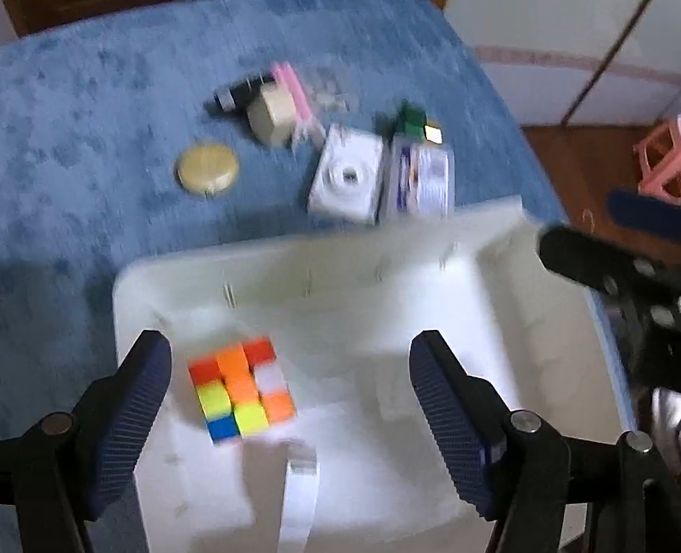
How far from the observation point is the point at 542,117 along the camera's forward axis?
52.10 inches

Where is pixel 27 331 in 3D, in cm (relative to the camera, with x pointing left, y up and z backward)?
(24.7, -5.2, -27.1)

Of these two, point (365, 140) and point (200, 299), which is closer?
point (200, 299)

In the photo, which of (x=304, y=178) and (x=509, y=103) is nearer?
(x=304, y=178)

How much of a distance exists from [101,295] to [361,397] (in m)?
0.21

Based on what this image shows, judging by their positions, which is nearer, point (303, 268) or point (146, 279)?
point (146, 279)

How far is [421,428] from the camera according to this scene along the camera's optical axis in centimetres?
30.3

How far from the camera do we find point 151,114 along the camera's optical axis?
1.184 feet

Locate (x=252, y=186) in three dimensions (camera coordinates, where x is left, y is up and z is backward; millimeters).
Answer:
(75, 76, -350)

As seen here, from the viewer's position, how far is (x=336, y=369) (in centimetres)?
30.8

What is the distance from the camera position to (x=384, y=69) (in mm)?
430

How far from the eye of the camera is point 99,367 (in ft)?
0.91

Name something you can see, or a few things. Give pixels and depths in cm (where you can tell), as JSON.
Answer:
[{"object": "colourful puzzle cube", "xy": [242, 390], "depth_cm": 24.1}, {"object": "clear case", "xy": [420, 176]}, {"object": "beige block", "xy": [273, 111], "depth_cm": 32.1}, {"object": "blue table", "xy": [45, 182], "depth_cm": 31.6}, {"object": "gold round compact", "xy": [206, 169], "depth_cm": 33.4}, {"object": "white bin", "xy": [527, 292], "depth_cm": 33.0}]

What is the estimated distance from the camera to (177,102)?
0.37 meters

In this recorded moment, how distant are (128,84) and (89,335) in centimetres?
26.6

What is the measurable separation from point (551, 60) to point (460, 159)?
97.4 centimetres

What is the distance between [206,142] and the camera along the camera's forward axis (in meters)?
0.36

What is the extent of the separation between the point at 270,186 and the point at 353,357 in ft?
0.52
